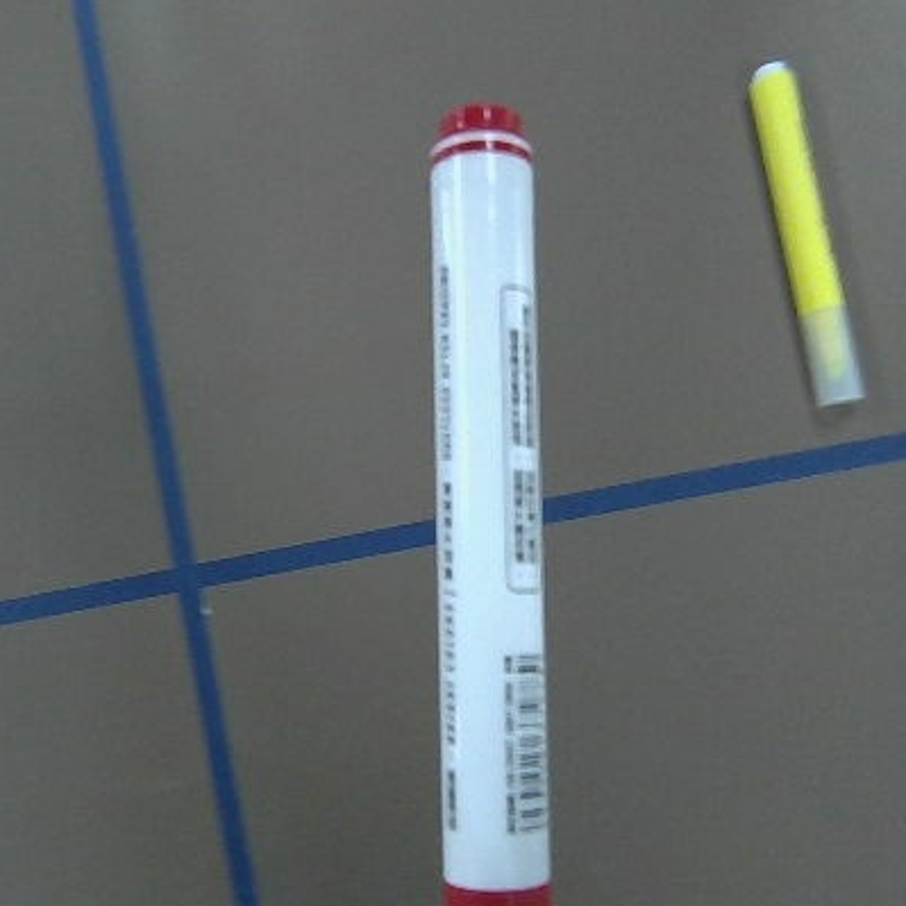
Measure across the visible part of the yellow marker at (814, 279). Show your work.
Actual span ≈ 12.4 cm
Edges: (768, 65), (841, 402)
Span in pixels = √((841 - 768)² + (402 - 65)²) = 345 px
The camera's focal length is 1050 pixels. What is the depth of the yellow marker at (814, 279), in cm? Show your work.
Distance from the camera = focal length × actual span / span in pixels = 1050 × 12.4 / 345 = 37.7 cm
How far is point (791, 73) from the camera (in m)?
0.394
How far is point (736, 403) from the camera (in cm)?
38.5
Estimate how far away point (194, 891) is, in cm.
39.7
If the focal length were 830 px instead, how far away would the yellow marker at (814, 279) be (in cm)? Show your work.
Distance from the camera = focal length × actual span / span in pixels = 830 × 12.4 / 345 = 29.8 cm
